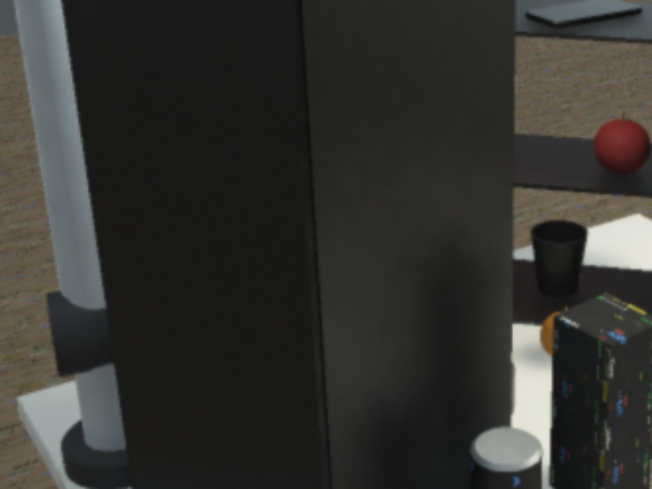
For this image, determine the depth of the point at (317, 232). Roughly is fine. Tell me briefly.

Estimated at 903 millimetres.

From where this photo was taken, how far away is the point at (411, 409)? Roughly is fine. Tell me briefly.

Roughly 1061 millimetres.

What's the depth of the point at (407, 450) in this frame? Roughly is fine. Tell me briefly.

Roughly 1073 millimetres from the viewpoint.

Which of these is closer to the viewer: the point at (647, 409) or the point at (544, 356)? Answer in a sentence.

That's the point at (647, 409).

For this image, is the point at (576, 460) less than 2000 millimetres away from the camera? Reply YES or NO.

YES

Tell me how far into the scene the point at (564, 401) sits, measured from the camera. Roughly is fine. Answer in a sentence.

The point at (564, 401) sits about 1131 millimetres away.

